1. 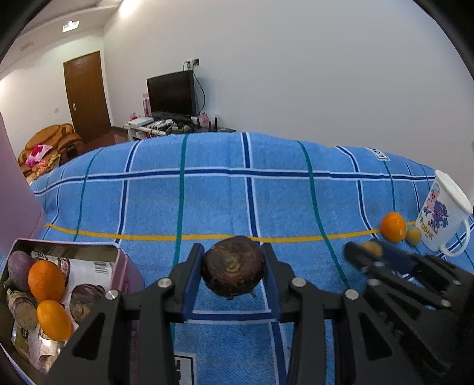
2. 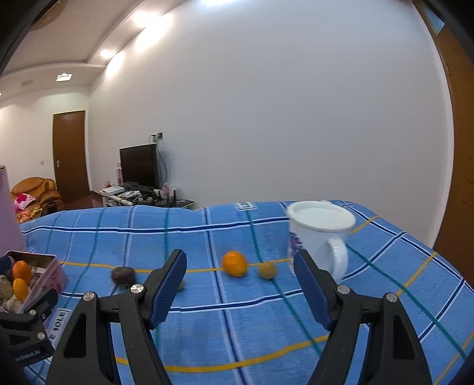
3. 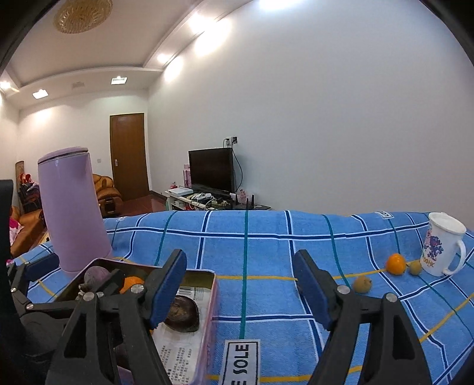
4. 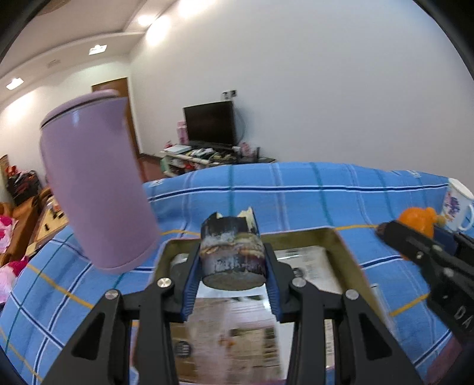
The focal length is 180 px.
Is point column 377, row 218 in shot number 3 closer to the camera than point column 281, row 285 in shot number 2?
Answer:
no
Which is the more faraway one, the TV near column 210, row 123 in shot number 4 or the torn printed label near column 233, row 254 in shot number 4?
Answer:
TV
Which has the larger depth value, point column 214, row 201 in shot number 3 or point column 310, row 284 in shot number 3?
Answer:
point column 214, row 201 in shot number 3
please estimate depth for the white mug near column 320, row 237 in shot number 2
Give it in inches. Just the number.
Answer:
8.0
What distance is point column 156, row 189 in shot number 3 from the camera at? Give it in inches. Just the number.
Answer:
149.7
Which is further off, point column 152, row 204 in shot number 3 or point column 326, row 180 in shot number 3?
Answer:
point column 152, row 204 in shot number 3
